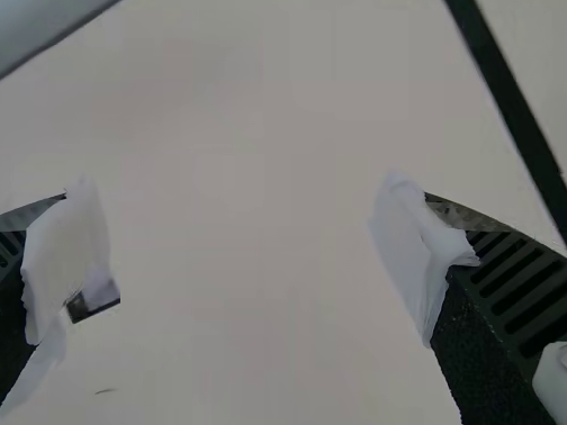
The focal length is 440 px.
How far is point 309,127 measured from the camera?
1.167 feet

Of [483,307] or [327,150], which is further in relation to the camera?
[327,150]

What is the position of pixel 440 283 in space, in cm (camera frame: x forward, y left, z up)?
(8.6, -3.0, -1.4)

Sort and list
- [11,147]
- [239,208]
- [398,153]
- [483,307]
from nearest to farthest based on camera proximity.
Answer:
[483,307]
[398,153]
[239,208]
[11,147]

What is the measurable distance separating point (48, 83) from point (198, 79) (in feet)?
0.513

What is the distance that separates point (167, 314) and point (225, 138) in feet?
0.538

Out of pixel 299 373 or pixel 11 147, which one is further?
pixel 11 147

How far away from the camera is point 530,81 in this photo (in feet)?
1.050

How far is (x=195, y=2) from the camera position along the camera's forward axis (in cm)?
37.4

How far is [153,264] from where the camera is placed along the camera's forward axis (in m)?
0.393

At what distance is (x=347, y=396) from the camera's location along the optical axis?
358 millimetres

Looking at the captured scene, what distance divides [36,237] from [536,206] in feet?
1.083

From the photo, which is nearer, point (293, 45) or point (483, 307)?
point (483, 307)

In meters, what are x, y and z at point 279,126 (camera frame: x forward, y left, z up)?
(0.361, 0.003, 0.070)

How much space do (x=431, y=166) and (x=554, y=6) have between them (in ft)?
0.456

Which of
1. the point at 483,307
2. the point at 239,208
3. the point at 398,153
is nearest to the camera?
the point at 483,307

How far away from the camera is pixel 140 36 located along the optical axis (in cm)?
38.6

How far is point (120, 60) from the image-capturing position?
392 mm

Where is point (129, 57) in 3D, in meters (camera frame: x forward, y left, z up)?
(0.389, 0.138, 0.139)

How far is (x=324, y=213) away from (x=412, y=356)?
0.427 ft

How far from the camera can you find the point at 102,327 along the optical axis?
1.337ft

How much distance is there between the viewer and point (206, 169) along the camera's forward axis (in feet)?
1.238

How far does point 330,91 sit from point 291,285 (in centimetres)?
15.9
